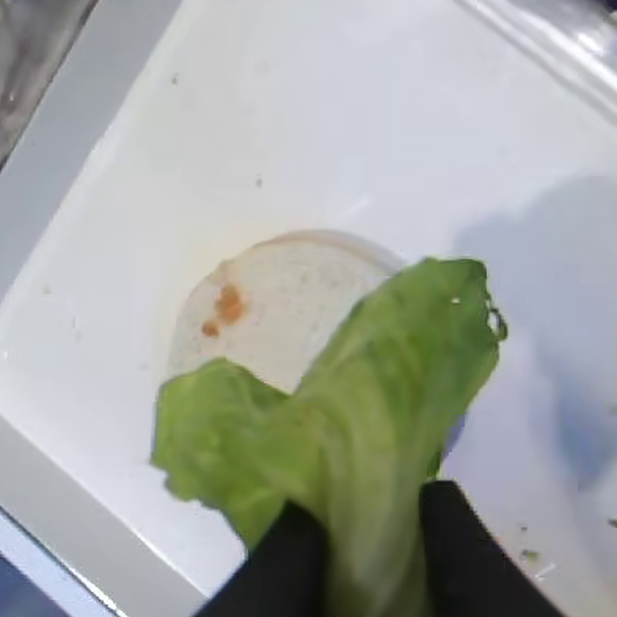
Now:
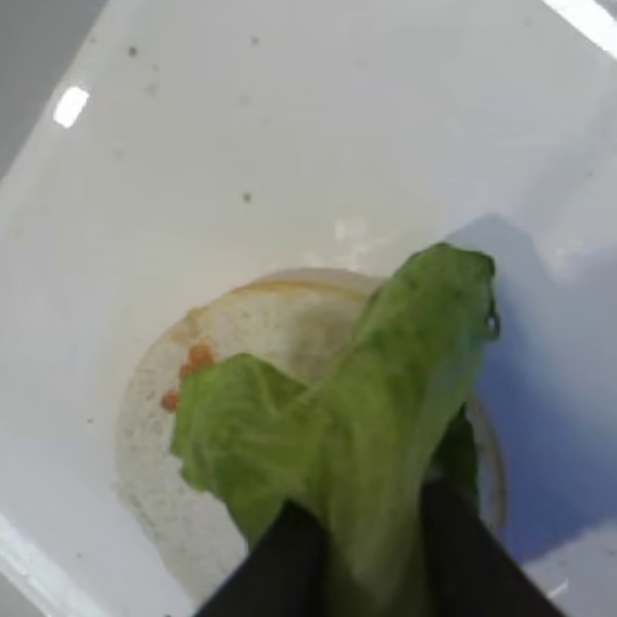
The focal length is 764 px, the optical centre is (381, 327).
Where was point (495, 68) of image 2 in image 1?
[433, 82]
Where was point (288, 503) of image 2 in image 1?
on the gripper
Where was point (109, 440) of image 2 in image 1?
[159, 371]
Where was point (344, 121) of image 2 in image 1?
[329, 123]
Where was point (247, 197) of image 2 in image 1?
[259, 182]
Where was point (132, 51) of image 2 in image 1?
[174, 80]
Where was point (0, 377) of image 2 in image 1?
[75, 327]
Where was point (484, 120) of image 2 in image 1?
[427, 118]
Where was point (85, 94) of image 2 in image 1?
[140, 112]
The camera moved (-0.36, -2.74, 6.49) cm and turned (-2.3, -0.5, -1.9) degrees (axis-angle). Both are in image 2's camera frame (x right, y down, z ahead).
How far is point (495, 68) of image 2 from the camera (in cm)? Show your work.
Match in image 1: (433, 82)
Lens distortion: small
Corrected for the turn = (433, 82) rotated by (2.3, 0.5, 1.9) degrees = (449, 50)
Parallax in x = 449 - 495 = -46 px
Pixels from centre = 449 - 381 = 68 px
Depth = (focal length * move right - pixels from centre * move ahead) / parallax = (764 * (-0.36) - 68 * 6.49) / (-46) = (-275.04 - 441.32) / (-46) = -716.36 / (-46) = 15.6 cm
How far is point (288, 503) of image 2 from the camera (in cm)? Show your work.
Match in image 1: it moves with the camera, so can't triangulate
Estimated depth ~ 10.4 cm
